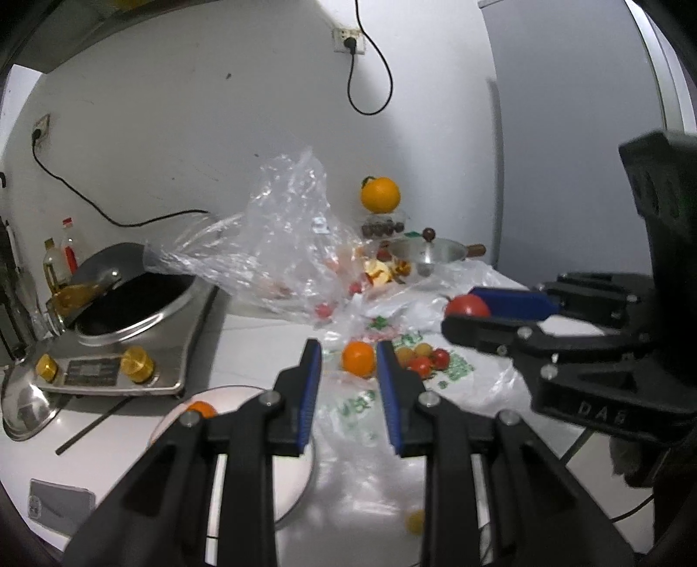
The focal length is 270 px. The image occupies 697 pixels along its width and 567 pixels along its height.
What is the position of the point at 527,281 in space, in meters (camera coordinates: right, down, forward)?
(0.508, 0.000, 0.625)

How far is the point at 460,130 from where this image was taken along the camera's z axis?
736mm

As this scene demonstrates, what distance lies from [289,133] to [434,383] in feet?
2.083

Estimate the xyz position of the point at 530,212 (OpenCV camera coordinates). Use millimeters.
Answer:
(482, -182, 562)

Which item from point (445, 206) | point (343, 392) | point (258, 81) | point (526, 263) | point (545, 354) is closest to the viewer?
point (545, 354)

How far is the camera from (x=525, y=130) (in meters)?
0.486

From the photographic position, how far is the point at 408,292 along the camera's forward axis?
1.224ft

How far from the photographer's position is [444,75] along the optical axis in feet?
2.108

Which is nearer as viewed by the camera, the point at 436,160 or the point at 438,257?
the point at 438,257

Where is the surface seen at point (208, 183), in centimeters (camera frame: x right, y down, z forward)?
(-34.8, -24.6, 57.2)

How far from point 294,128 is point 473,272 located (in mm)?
547

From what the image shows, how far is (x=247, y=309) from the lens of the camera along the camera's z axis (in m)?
0.495

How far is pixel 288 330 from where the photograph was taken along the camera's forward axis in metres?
0.422

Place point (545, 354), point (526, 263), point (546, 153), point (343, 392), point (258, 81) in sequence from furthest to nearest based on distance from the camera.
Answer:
point (526, 263), point (258, 81), point (546, 153), point (343, 392), point (545, 354)

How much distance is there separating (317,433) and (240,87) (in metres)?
0.736

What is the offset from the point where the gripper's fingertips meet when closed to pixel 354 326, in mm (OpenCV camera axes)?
(11, 26, 232)

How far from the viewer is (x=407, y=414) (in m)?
0.075

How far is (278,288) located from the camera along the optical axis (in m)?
0.436

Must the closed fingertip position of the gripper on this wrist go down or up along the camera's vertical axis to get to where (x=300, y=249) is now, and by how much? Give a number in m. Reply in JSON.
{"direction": "up", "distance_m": 0.086}

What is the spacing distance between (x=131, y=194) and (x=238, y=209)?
31.5 cm

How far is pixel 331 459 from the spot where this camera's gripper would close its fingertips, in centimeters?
15.4

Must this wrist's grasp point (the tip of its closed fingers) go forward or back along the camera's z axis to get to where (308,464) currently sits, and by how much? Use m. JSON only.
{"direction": "forward", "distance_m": 0.053}

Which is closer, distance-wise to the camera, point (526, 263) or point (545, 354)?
point (545, 354)

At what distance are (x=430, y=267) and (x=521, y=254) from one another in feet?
1.210

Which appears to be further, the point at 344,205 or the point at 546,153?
the point at 344,205

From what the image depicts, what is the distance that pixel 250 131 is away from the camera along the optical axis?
1.837 ft

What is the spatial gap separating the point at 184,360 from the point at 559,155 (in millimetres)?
803
